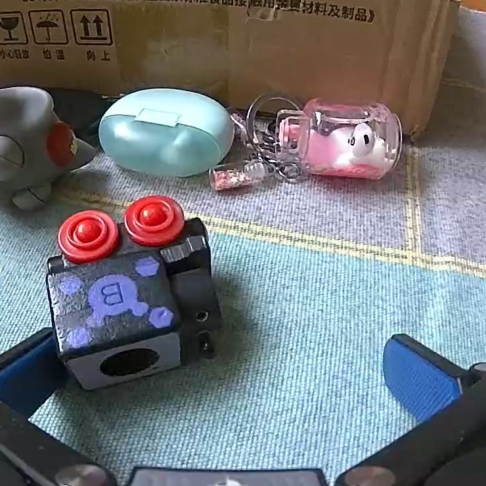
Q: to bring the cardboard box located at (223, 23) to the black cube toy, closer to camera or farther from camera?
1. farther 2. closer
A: 2
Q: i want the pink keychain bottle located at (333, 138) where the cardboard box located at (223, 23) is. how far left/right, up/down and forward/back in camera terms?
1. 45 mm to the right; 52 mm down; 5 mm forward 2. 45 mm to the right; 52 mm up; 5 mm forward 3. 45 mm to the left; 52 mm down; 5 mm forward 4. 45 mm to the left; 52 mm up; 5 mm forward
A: 4
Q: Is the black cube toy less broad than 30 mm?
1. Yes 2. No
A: 2
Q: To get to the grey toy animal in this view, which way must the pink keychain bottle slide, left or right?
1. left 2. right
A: 1
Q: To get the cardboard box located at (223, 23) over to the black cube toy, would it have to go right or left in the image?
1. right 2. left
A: 2
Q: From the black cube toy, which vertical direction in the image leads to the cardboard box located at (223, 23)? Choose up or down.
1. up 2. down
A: 1
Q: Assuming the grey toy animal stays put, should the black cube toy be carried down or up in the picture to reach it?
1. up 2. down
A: 1
